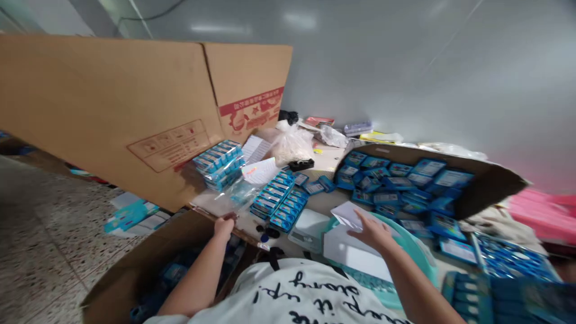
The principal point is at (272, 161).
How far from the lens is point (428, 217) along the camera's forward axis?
1.947ft

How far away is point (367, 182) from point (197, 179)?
82.3cm

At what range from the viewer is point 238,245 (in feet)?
3.33

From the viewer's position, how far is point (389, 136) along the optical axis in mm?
960

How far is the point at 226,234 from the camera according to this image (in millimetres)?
444

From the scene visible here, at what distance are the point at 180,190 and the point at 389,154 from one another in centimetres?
96.0

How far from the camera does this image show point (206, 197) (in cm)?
72.0

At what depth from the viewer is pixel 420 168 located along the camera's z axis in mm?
635

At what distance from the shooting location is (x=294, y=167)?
2.662 feet

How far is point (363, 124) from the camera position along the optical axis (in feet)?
3.29

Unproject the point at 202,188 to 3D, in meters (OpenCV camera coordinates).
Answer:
(-0.375, 0.190, 0.753)

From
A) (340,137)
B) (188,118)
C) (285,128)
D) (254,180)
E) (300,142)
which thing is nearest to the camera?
(188,118)

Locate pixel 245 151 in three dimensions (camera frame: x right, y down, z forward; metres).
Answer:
(-0.166, -0.085, 0.863)

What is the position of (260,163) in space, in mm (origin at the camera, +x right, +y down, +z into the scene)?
(-62, 16, 760)

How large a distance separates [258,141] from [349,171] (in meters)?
0.56

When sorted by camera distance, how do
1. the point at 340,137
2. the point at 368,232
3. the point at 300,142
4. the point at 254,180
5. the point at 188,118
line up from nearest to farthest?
the point at 368,232 → the point at 188,118 → the point at 254,180 → the point at 300,142 → the point at 340,137

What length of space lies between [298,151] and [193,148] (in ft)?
1.85

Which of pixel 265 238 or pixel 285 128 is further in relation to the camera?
pixel 285 128

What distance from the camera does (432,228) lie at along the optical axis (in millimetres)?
558

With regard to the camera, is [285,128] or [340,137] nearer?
[285,128]

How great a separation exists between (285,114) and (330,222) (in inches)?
42.47

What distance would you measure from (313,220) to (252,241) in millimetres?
275

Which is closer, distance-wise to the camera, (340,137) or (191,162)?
(191,162)
